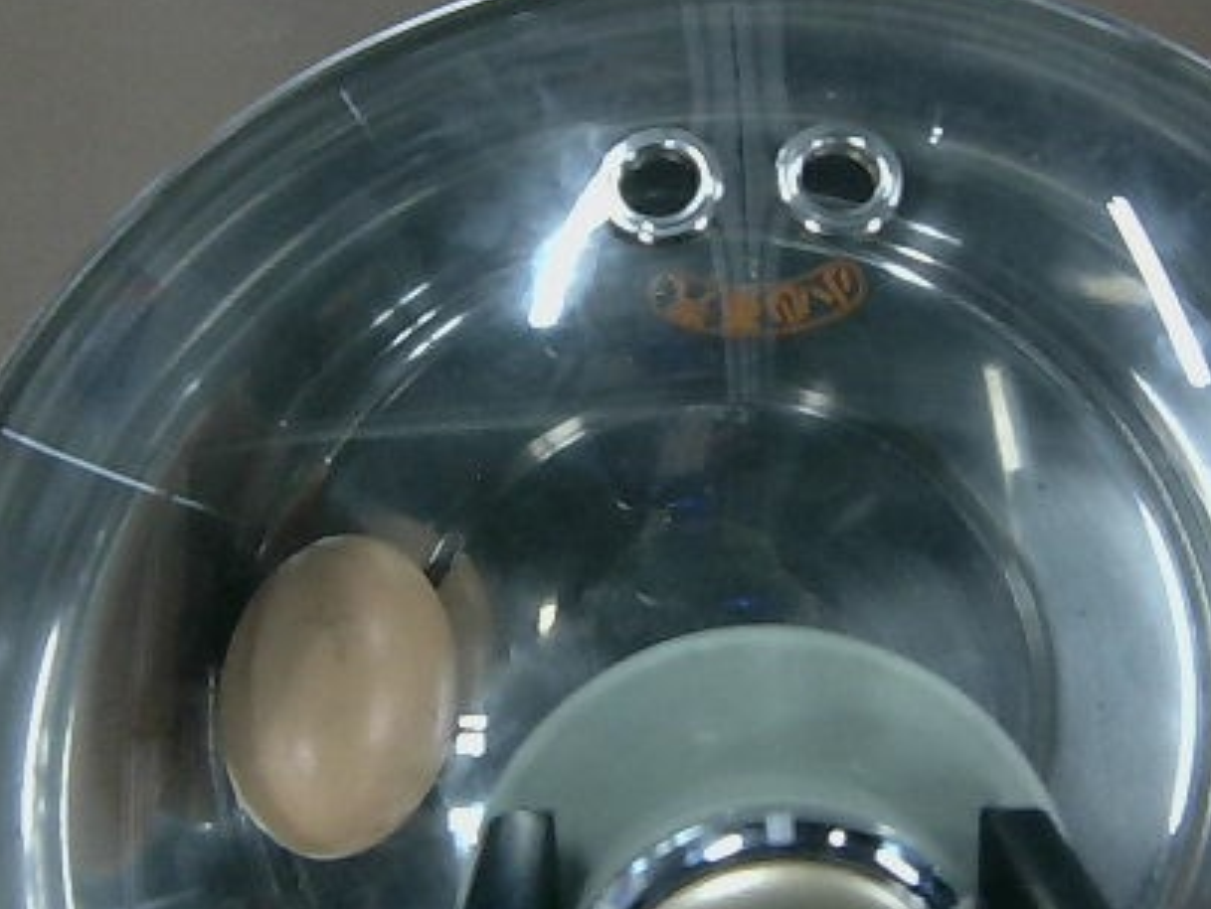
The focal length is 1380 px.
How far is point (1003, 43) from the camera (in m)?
0.207
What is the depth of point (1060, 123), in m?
0.214
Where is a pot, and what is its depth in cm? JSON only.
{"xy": [1018, 478], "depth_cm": 27.1}
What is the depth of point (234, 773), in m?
0.241
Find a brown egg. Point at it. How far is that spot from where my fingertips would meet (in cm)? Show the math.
Where the fingertips would meet: at (767, 896), depth ≈ 16.0 cm
Brown egg: at (341, 663), depth ≈ 24.7 cm
Ahead = object depth − fingertip depth = 24.7 − 16.0 = 8.7 cm
Right of the fingertips ≈ -7.0 cm
Down from the fingertips ≈ -0.9 cm
Distance = √(ahead² + right² + down²) = √(8.7² + (-7.0)² + (-0.9)²) = 11.2 cm
